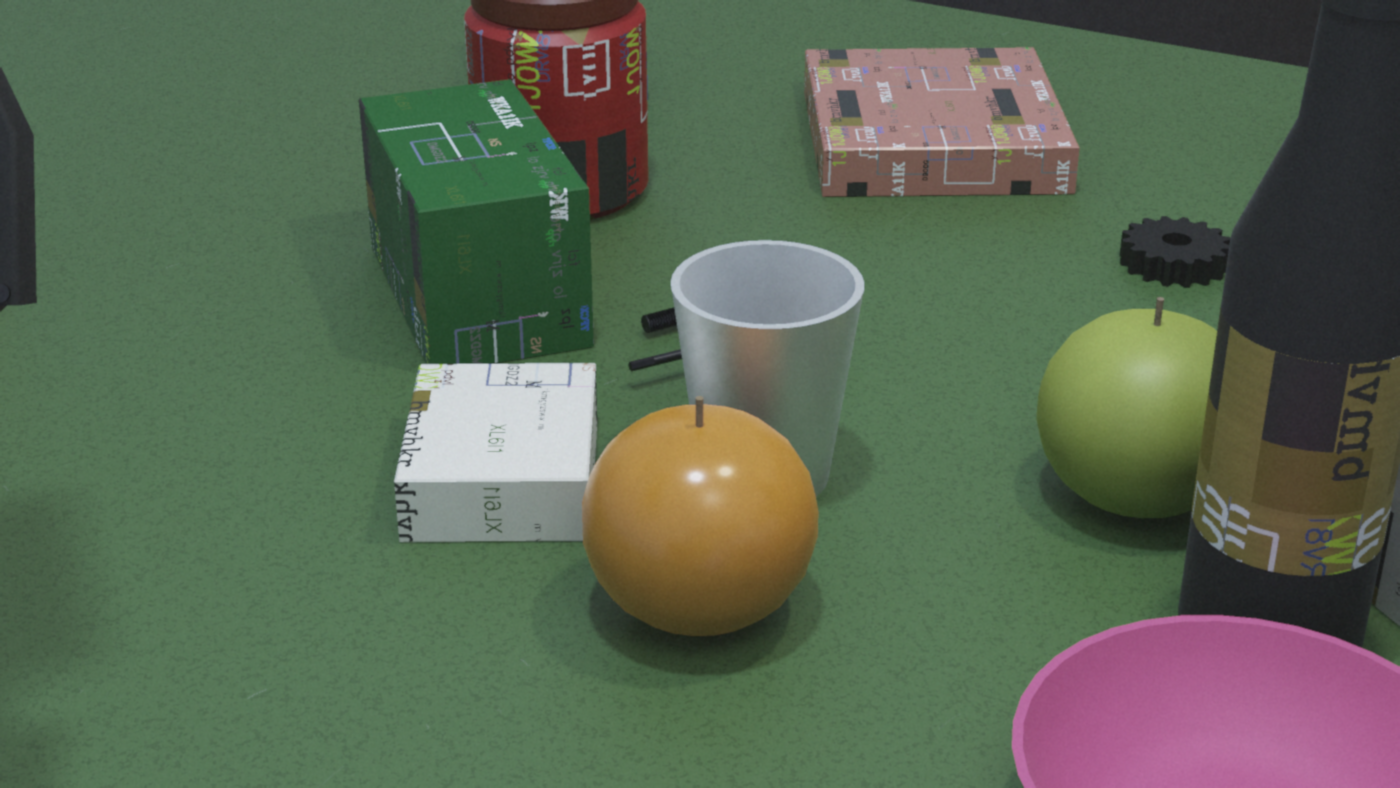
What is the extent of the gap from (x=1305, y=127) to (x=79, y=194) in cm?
60.8

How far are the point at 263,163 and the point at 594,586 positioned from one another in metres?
0.398

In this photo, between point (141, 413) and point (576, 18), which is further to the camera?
point (576, 18)

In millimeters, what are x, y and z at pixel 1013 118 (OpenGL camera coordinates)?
(151, 133, -991)

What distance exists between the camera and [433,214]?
792 millimetres

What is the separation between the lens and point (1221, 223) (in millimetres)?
947

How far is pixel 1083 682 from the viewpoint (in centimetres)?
61.4

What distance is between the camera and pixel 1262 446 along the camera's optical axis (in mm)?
620

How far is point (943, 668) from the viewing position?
661 millimetres

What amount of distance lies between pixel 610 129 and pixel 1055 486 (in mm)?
288

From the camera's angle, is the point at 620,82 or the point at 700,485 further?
the point at 620,82

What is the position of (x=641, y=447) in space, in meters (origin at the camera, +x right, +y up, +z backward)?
(-0.018, -0.017, -0.650)

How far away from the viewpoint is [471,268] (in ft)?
2.654

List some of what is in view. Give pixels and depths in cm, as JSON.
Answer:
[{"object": "gear", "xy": [1174, 251], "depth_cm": 89.5}]

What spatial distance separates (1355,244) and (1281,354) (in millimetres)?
40

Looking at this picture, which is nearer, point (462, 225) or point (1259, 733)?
point (1259, 733)

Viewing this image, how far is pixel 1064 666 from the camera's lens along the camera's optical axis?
61.0cm

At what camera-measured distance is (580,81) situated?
909 mm
